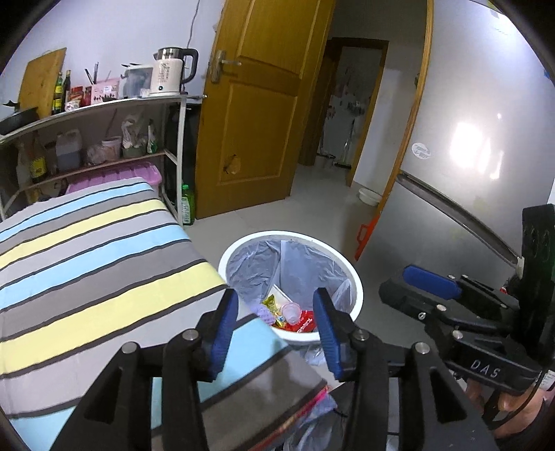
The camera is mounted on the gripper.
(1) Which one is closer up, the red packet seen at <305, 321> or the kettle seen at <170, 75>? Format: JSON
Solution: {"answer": "red packet"}
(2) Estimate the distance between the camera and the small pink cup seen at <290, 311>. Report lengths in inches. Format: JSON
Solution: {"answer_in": 17.3}
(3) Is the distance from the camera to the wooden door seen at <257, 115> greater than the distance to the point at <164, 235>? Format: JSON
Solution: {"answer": true}
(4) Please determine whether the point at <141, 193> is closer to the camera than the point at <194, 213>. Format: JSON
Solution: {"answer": true}
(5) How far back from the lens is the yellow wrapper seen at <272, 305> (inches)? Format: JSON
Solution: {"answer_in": 16.9}
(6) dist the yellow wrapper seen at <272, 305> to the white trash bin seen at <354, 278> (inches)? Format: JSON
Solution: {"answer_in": 7.0}
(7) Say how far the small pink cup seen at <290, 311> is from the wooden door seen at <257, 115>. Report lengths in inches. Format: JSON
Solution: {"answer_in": 43.4}
